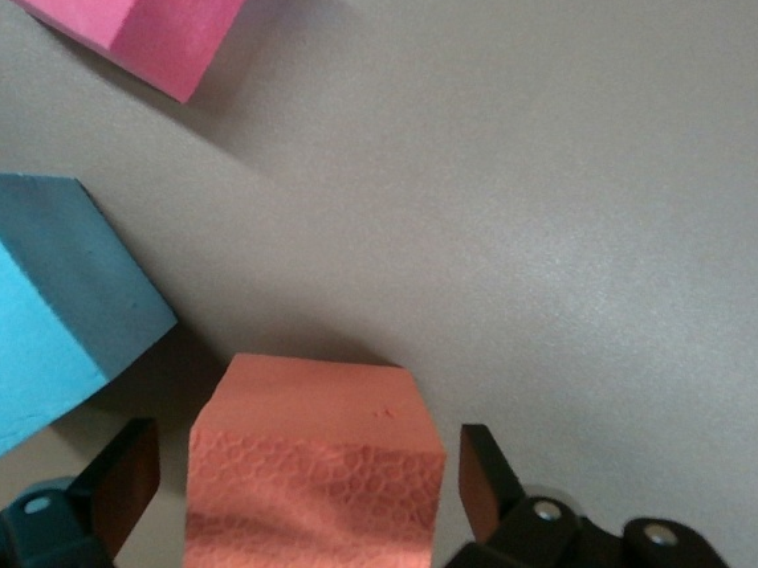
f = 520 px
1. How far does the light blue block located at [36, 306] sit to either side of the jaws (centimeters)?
left by 5.9 centimeters
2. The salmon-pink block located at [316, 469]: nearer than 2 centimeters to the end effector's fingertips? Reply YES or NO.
NO
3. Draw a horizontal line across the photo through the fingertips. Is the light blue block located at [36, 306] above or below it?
above
